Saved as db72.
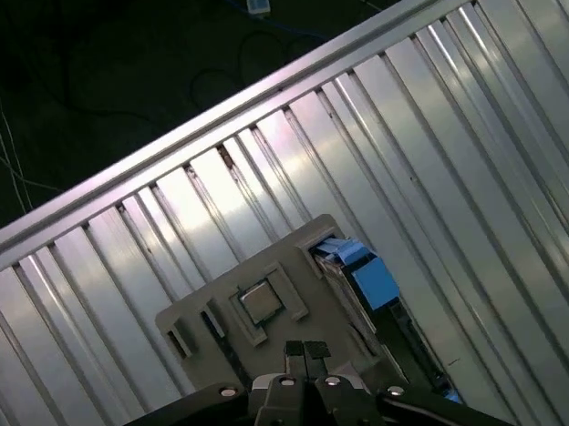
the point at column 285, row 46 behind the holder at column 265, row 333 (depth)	892 mm
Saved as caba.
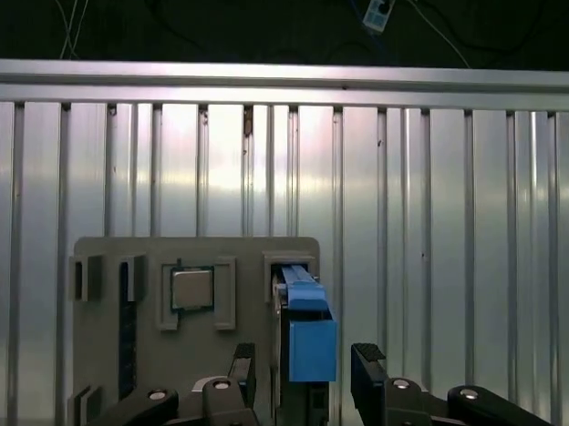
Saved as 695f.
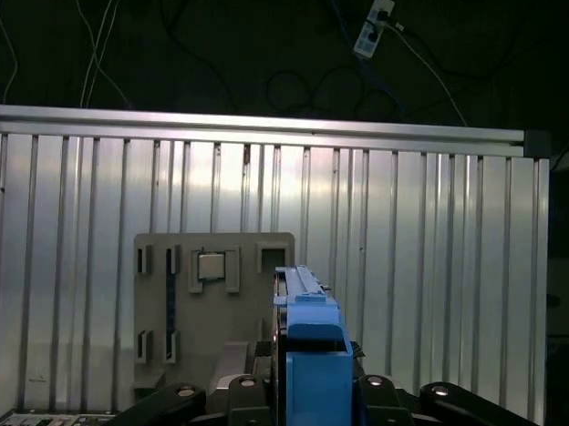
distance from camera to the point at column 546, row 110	1387 mm
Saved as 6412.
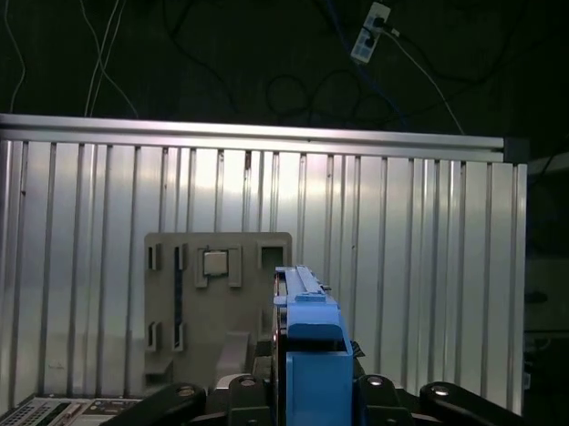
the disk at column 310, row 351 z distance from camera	118 mm
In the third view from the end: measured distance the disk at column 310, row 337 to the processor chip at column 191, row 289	163 mm
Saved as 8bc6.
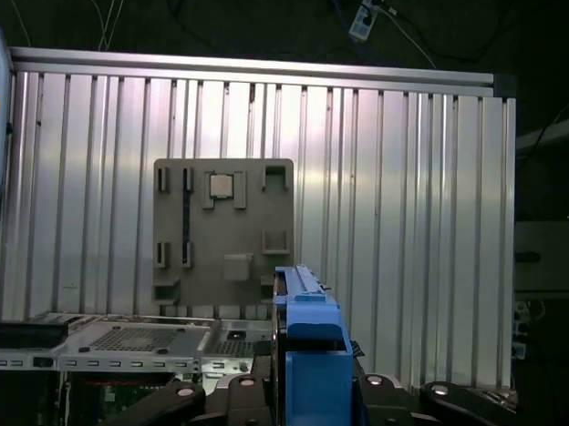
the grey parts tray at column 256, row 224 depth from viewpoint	536 mm
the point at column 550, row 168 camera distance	1440 mm
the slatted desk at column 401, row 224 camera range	557 mm
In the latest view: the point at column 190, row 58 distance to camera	553 mm
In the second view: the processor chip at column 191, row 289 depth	293 mm
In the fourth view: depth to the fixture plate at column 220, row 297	504 mm
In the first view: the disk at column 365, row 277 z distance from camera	215 mm
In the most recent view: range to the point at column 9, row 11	1394 mm
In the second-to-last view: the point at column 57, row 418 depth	436 mm
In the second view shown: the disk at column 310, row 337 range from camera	155 mm
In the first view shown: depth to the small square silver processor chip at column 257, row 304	351 mm
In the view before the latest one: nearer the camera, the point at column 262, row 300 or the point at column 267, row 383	The point at column 267, row 383
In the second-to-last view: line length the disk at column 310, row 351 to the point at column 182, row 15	1551 mm
